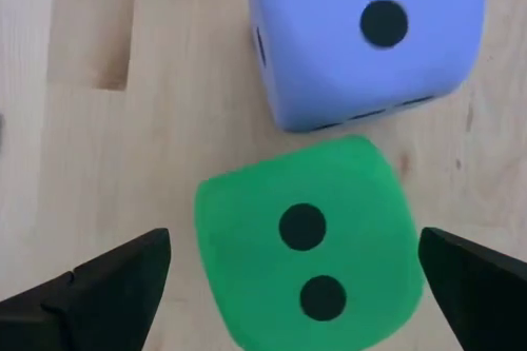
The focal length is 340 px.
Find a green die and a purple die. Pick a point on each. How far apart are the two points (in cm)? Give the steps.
Green die: pixel (309, 240), depth ≈ 11.9 cm
Purple die: pixel (366, 52), depth ≈ 11.9 cm
Difference across the image ≈ 6.9 cm
Depth difference = 11.9 - 11.9 = 0.0 cm
Distance = sqrt(difference across the image^2 + depth difference^2) = sqrt(6.9^2 + 0.0^2) = 6.9 cm
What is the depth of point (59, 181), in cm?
20.2
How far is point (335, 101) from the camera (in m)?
0.126
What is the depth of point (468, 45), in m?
0.124
